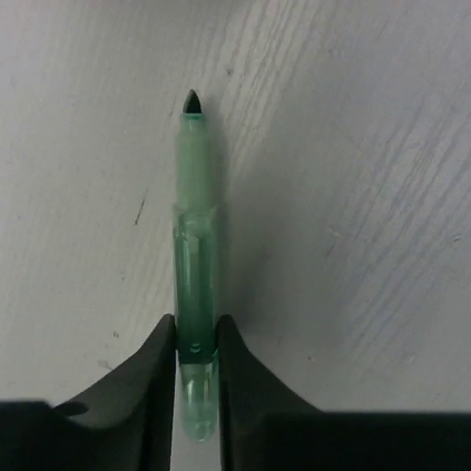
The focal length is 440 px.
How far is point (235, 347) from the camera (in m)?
0.110
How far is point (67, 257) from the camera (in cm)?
15.6
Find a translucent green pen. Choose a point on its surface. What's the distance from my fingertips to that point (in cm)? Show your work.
Where the fingertips would meet: at (195, 342), depth ≈ 14.8 cm
Translucent green pen: at (195, 262), depth ≈ 13.6 cm
Ahead = object depth − fingertip depth = 13.6 − 14.8 = -1.2 cm
Right of the fingertips ≈ 0.1 cm
Down from the fingertips ≈ -2.7 cm
Total distance = √(ahead² + right² + down²) = √((-1.2)² + 0.1² + (-2.7)²) = 3.0 cm
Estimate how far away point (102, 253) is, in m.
0.153
